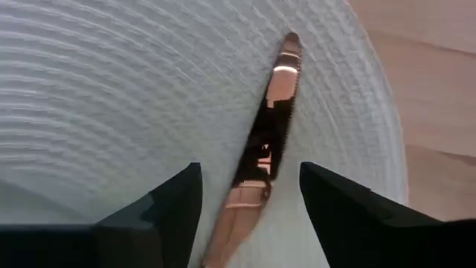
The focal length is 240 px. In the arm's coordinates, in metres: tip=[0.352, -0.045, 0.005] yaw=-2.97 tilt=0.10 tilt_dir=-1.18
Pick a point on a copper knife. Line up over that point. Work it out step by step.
Copper knife: at (269, 141)
Spot straight below the gripper: (259, 168)
Offset right in the image ≈ 0.004 m
Offset up in the image ≈ 0.013 m
Image right, in the arm's axes = (cos(yaw), sin(yaw)) = (cos(-2.97), sin(-2.97)) = (-0.985, -0.171)
Image up, in the arm's axes = (-sin(yaw), cos(yaw)) = (0.171, -0.985)
Move = offset right × image right + offset up × image up = 0.004 × (-0.985, -0.171) + 0.013 × (0.171, -0.985) = (-0.002, -0.013) m
New position = tip + move = (0.352, -0.045) + (-0.002, -0.013) = (0.350, -0.058) m
Length of the move = √((-0.002)² + (-0.013)²) = 0.013 m
Already lined up (within 0.02 m)? 0.013 < 0.02, so yes
